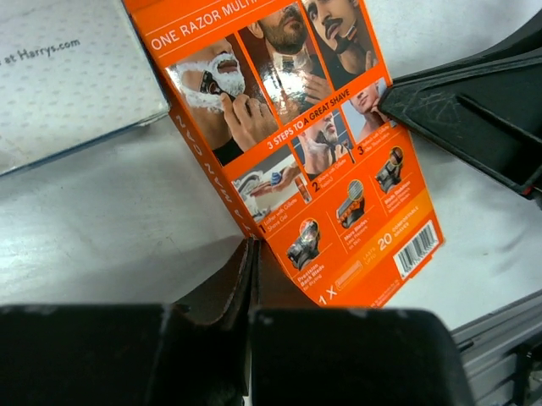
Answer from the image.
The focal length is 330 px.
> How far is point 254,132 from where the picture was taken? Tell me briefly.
Maybe 13.1 centimeters.
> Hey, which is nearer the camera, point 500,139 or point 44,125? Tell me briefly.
Point 44,125.
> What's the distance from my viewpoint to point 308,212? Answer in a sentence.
Its depth is about 14.8 centimeters.
